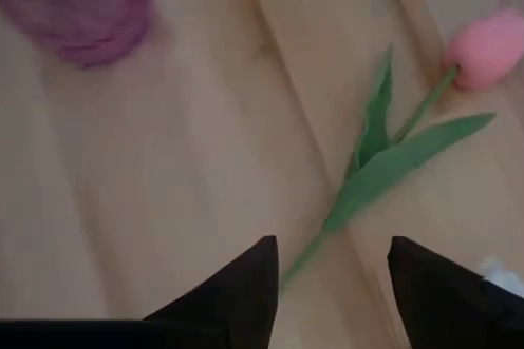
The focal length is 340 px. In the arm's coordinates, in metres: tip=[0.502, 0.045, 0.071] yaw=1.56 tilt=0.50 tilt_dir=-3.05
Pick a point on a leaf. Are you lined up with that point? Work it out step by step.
Leaf: pixel (373, 140)
Spot straight below the gripper: (333, 245)
Error right in the picture: about 0.022 m
Error up in the picture: about 0.056 m
Picture right, in the arm's axes = (cos(yaw), sin(yaw)) = (cos(1.56), sin(1.56)) = (0.011, 1.000)
Picture up, in the arm's axes = (-sin(yaw), cos(yaw)) = (-1.000, 0.011)
Move = error right * picture right + error up * picture up = 0.022 * (0.011, 1.000) + 0.056 * (-1.000, 0.011) = (-0.056, 0.023) m
Target = tip + move = (0.502, 0.045) + (-0.056, 0.023) = (0.446, 0.068) m
Length of the move = sqrt((-0.056)^2 + 0.023^2) = 0.061 m
Lined up (within 0.02 m)? 0.061 >= 0.02, so no
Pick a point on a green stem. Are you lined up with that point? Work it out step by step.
Green stem: pixel (434, 95)
Spot straight below the gripper: (333, 245)
Error right in the picture: about 0.057 m
Error up in the picture: about 0.084 m
Picture right, in the arm's axes = (cos(yaw), sin(yaw)) = (cos(1.56), sin(1.56)) = (0.011, 1.000)
Picture up, in the arm's axes = (-sin(yaw), cos(yaw)) = (-1.000, 0.011)
Move = error right * picture right + error up * picture up = 0.057 * (0.011, 1.000) + 0.084 * (-1.000, 0.011) = (-0.083, 0.058) m
Target = tip + move = (0.502, 0.045) + (-0.083, 0.058) = (0.419, 0.103) m
Length of the move = sqrt((-0.083)^2 + 0.058^2) = 0.101 m
Lined up (within 0.02 m)? 0.101 >= 0.02, so no
